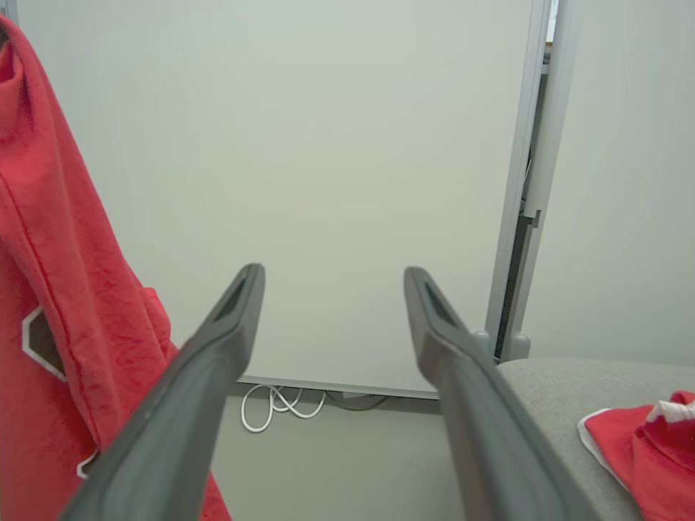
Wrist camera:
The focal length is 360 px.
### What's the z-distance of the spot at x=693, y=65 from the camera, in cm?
approximately 55.2 centimetres

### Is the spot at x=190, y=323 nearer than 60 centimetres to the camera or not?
no

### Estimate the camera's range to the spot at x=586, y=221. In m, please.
approximately 0.657 metres

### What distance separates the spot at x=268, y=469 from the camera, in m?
approximately 0.695 metres

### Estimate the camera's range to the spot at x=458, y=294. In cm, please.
approximately 72.9 centimetres

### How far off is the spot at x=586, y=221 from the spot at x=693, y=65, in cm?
approximately 29.0 centimetres

